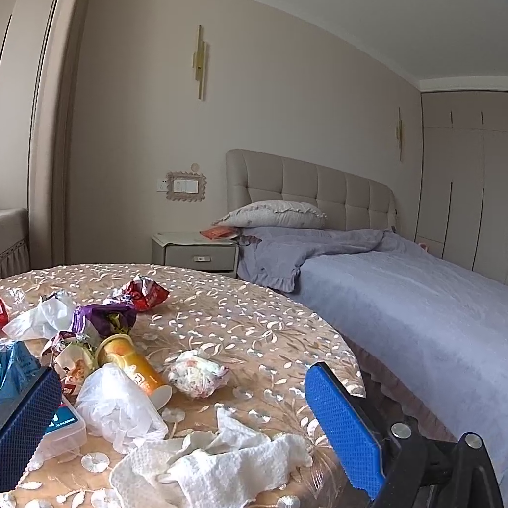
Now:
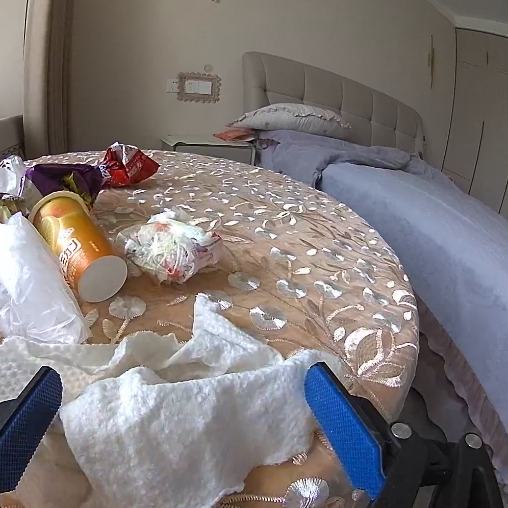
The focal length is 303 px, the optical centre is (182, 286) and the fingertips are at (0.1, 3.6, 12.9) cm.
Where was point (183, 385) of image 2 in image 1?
[226, 454]
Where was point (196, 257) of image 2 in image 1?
[215, 382]
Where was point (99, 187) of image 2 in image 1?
[132, 321]
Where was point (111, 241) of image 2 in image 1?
[160, 373]
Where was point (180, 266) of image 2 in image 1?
[205, 389]
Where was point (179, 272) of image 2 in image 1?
[205, 392]
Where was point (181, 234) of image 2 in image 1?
[205, 369]
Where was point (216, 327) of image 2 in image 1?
[232, 425]
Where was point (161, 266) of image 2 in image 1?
[193, 389]
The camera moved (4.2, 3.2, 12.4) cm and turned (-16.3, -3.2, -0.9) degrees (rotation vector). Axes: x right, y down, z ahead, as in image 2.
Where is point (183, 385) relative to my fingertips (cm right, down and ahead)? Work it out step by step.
In image 1: (226, 454)
Lens distortion: too large to triangulate
Estimated depth ≈ 9.5 cm
Right of the camera = (x - centre x) × depth / focal length = (183 - 182) × 9.5 / 303 = 0.0 cm
Down from the camera = (y - centre y) × depth / focal length = (385 - 286) × 9.5 / 303 = 3.1 cm
From the fingertips = (right, down, depth) - fingertips = (0.0, 3.1, 9.5) - (0.1, 3.6, 12.9) = (-0.1, -0.5, -3.4) cm
Would closing now pinch that exact spot? maybe
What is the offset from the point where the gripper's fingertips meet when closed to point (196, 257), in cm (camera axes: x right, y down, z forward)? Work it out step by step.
In image 1: (215, 382)
Lens distortion: too large to triangulate
Estimated depth ≈ 19.9 cm
Right of the camera = (x - centre x) × depth / focal length = (196 - 182) × 19.9 / 303 = 0.9 cm
Down from the camera = (y - centre y) × depth / focal length = (257 - 286) × 19.9 / 303 = -1.9 cm
From the fingertips = (right, down, depth) - fingertips = (0.9, -1.9, 19.9) - (0.1, 3.6, 12.9) = (0.8, -5.5, 7.0) cm
Would closing now pinch that exact spot? no
